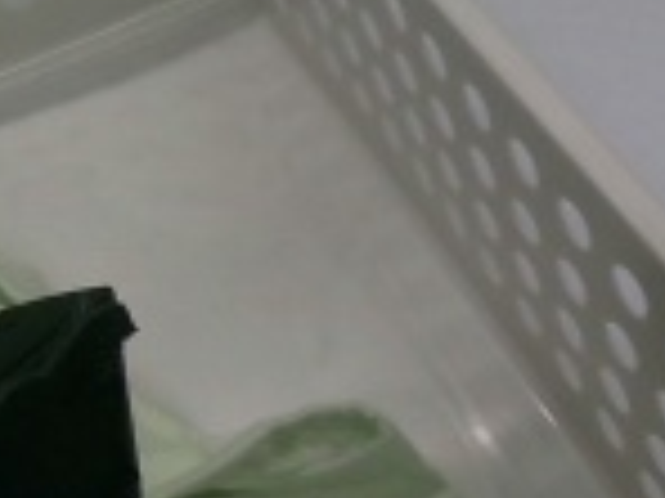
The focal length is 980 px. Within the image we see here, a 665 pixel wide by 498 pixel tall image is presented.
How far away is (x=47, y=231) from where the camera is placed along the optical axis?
26.5 centimetres

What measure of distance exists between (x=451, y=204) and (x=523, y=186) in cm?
4.7

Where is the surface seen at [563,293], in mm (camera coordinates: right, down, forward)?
(41, 8, 168)

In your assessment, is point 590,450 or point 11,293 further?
point 11,293

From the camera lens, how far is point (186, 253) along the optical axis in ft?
0.823

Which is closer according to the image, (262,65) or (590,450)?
(590,450)

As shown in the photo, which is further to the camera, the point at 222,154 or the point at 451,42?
the point at 222,154

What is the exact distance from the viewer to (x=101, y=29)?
30.1cm

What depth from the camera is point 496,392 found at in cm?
20.9

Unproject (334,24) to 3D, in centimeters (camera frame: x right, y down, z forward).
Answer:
(0.2, -5.1, 23.0)

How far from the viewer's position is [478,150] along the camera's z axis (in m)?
0.177

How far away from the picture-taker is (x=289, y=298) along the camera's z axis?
236 millimetres

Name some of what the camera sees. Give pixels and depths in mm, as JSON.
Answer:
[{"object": "basket floor", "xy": [262, 284], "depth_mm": 240}]

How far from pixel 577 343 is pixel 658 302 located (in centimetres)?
3.9

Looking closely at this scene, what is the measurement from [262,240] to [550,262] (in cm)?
9.7

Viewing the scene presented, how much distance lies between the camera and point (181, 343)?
0.774 feet

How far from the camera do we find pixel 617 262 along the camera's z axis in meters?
0.141
